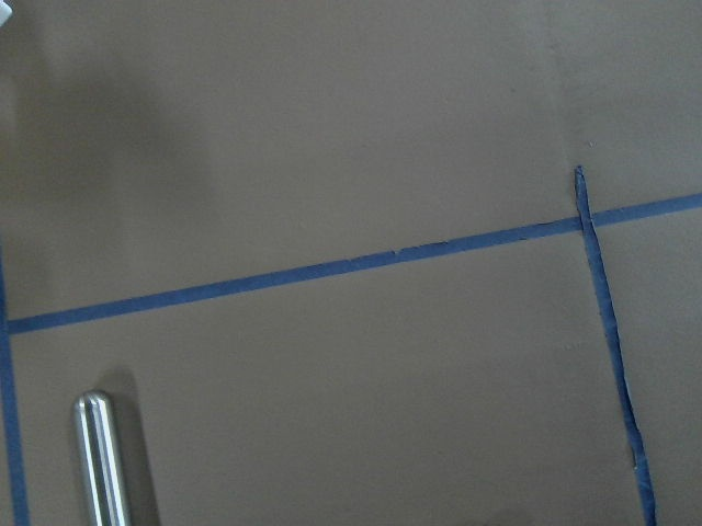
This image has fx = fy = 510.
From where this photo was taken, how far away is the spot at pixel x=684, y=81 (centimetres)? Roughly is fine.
37
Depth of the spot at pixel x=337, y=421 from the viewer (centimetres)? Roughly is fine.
34
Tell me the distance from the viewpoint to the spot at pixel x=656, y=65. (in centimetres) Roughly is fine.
37
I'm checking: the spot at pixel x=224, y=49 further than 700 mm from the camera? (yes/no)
no
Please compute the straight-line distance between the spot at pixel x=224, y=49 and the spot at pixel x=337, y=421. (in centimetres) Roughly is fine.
27
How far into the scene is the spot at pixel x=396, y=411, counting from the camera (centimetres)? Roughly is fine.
34
